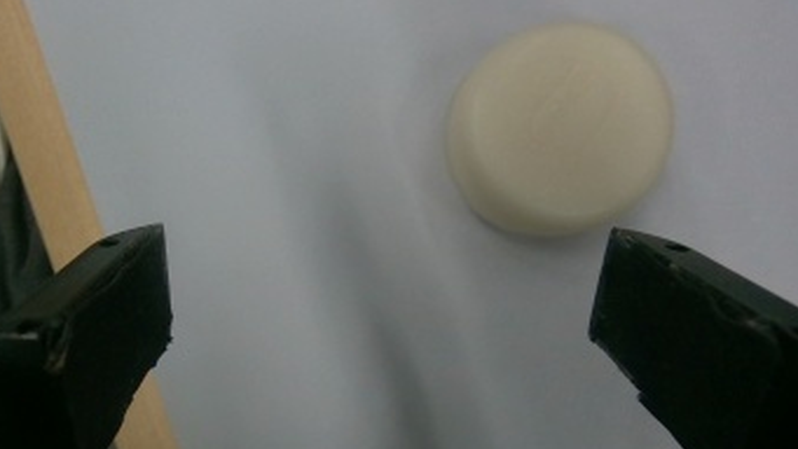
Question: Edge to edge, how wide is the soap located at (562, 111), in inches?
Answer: 2.6 inches

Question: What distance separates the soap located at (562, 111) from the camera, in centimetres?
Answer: 14.9 centimetres

